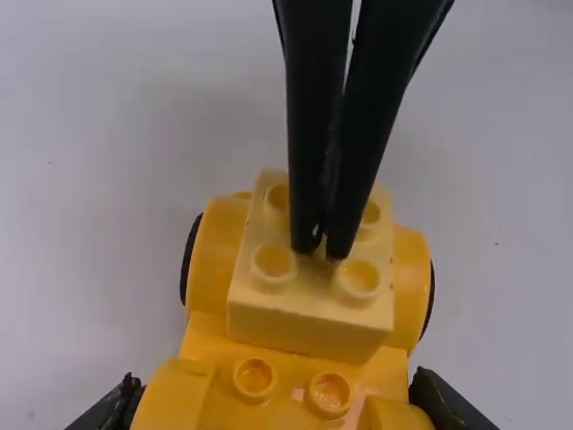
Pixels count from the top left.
On the wrist cam picture, the black wheel is away from where the fingers aim, vertically, by 2 cm up.
From the lens, the black wheel is about 10 cm away.
The TCP must translate sideways to align with the black wheel, by 2 cm to the left.
The curved fenders lie roughly 3 cm from the fingertips.
The lateral move that lines the hand up with the pale yellow block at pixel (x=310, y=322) is 1 cm to the right.
